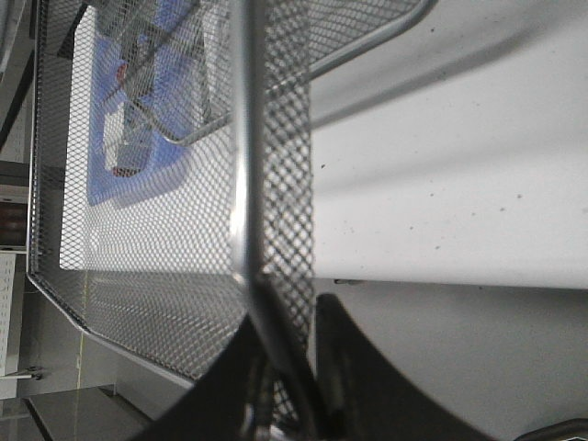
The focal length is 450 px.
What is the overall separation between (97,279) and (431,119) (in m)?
0.210

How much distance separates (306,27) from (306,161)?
2.9 cm

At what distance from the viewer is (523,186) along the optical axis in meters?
0.163

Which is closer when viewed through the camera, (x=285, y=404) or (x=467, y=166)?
(x=285, y=404)

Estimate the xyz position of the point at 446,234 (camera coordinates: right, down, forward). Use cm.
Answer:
(6.4, 1.0, 18.6)

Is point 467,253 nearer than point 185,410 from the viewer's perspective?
No

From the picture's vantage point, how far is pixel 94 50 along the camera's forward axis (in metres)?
0.305

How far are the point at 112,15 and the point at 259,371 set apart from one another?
0.953ft

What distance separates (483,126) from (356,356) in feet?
0.416

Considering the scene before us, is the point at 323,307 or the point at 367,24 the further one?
the point at 367,24

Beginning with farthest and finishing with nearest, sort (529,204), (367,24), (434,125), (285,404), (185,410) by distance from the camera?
(367,24), (434,125), (529,204), (285,404), (185,410)

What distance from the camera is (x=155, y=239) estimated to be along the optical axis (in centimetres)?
24.4

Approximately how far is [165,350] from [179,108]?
0.136 metres

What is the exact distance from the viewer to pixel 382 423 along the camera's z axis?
63 mm

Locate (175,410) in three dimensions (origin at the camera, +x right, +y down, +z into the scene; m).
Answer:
(-0.017, 0.030, 0.069)

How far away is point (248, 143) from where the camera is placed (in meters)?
0.077

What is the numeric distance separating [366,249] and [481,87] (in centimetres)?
8.8

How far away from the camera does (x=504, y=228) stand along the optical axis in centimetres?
16.8

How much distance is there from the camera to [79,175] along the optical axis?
307 mm

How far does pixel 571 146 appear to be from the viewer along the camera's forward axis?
0.498ft

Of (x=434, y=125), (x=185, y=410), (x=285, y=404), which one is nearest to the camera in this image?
(x=185, y=410)

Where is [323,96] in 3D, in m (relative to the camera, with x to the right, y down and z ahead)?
(0.018, -0.063, 0.251)

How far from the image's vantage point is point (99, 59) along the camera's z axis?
30.4 centimetres
